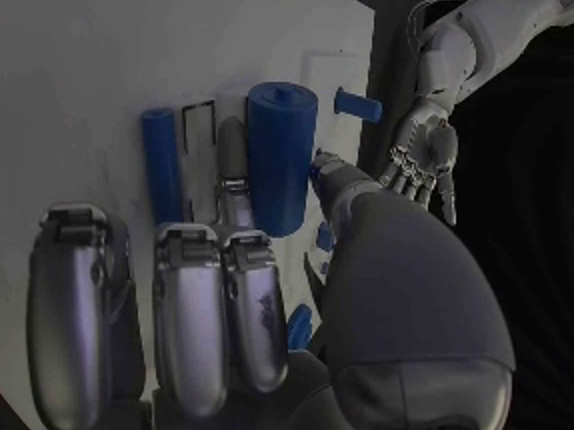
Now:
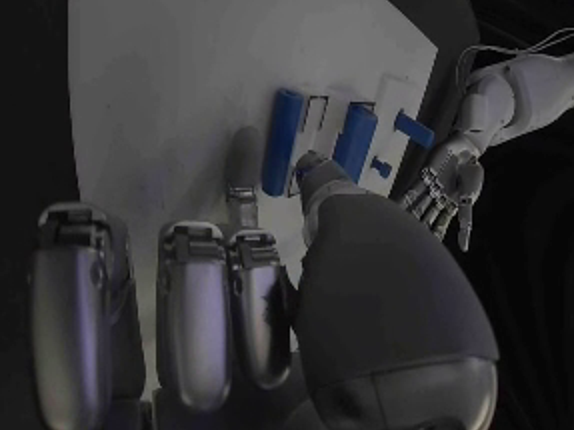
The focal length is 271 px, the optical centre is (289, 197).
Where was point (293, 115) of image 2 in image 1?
[164, 136]
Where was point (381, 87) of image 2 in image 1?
[304, 66]
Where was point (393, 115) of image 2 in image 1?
[331, 96]
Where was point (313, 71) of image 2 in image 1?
[194, 74]
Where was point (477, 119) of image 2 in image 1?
[437, 77]
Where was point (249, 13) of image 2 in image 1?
[78, 35]
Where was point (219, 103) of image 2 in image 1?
[67, 154]
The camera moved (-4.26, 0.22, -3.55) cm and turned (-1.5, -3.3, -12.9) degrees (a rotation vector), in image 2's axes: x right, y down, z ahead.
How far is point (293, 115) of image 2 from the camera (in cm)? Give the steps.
Same point in image 1: (164, 136)
Lens distortion: too large to triangulate
Estimated depth ≈ 14.1 cm
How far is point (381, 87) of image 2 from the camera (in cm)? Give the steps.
Same point in image 1: (304, 66)
Lens distortion: too large to triangulate
Estimated depth ≈ 23.5 cm
